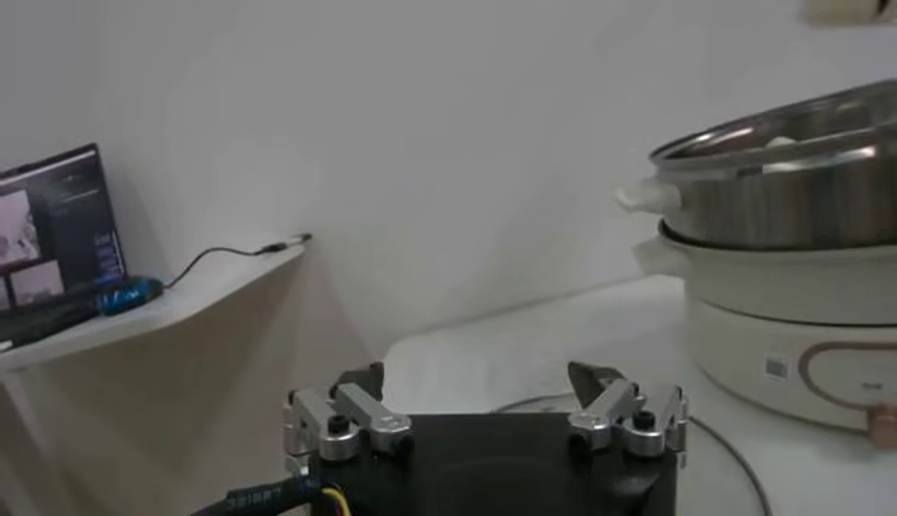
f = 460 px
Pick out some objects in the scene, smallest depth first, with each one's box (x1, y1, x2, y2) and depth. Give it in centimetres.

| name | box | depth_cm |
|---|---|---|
| metal steamer pot | [617, 80, 897, 251] | 28.9 |
| white electric cooker | [635, 234, 897, 447] | 32.8 |
| black laptop | [0, 144, 126, 352] | 78.1 |

